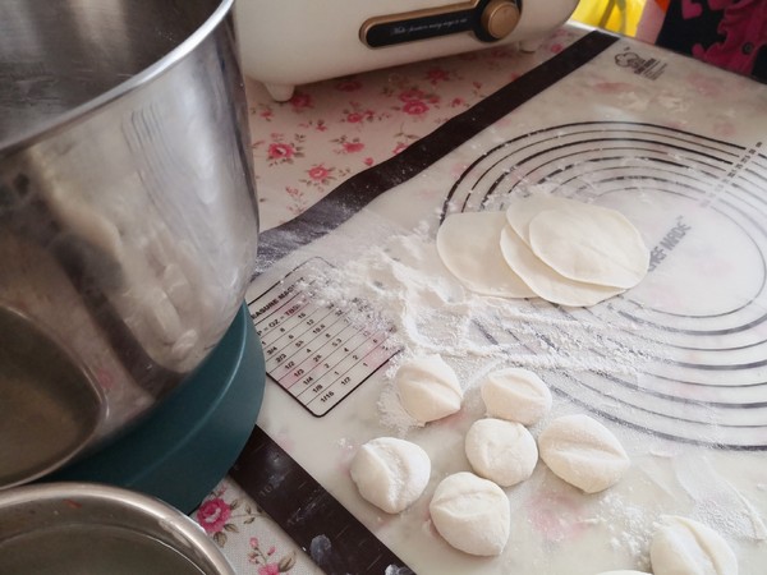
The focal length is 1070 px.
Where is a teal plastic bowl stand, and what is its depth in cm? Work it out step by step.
Position in the image: (187, 427)
Edges: (120, 486), (261, 358)
Size in the image = √((261 − 120)² + (486 − 358)²) = 190 px
Real size ≈ 11.2 cm
Depth = focal length × real size / size in the image = 1070 × 11.2 / 190 = 63.1 cm
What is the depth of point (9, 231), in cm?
47.6
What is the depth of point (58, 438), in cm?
54.9
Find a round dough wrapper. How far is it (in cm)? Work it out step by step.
Position in the image: (550, 276)
Edges: (501, 248), (596, 303)
Size in the image = √((596 − 501)² + (303 − 248)²) = 110 px
Real size ≈ 7.8 cm
Depth = focal length × real size / size in the image = 1070 × 7.8 / 110 = 75.9 cm
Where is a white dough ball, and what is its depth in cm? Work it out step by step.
Position in the image: (583, 452)
Edges: (542, 431), (623, 474)
Size in the image = √((623 − 542)² + (474 − 431)²) = 92 px
Real size ≈ 5.6 cm
Depth = focal length × real size / size in the image = 1070 × 5.6 / 92 = 65.1 cm
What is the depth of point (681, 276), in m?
0.769
